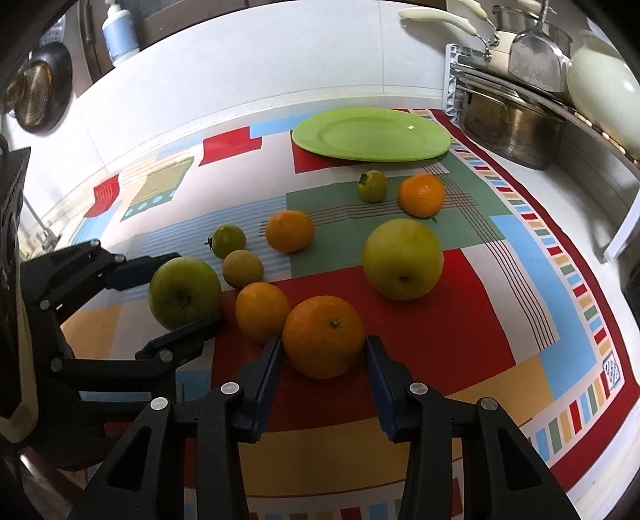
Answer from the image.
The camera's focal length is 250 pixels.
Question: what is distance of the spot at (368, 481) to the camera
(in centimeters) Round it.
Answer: Somewhere near 9 cm.

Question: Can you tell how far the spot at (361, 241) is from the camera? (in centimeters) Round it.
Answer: 19 cm from the camera.

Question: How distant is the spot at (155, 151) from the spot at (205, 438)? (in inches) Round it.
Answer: Around 20 in.

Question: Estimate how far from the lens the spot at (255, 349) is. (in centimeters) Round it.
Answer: It's roughly 14 cm from the lens.

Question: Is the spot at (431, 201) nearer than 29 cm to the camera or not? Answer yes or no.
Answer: yes

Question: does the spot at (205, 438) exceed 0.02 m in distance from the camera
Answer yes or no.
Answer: yes

